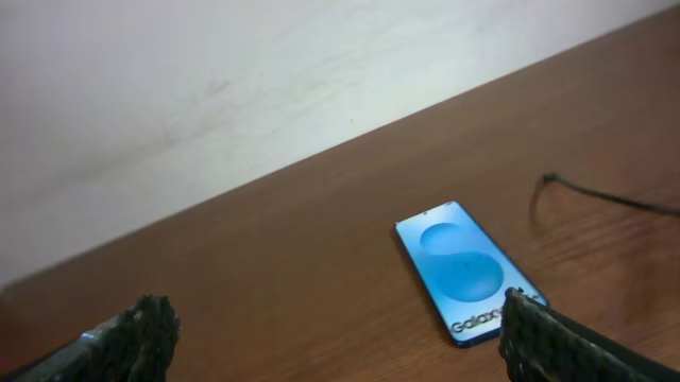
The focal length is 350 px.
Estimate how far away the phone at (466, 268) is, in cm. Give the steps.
Real size ≈ 7.5 cm
Edge pixels: (427, 289), (502, 250)
Apparent size = sqrt((502 - 427)^2 + (289 - 250)^2) = 85 px
Distance = focal length * real size / apparent size = 350 * 7.5 / 85 = 30.9 cm
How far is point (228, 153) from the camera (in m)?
0.601
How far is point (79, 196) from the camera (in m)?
0.580
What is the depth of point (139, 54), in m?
0.509
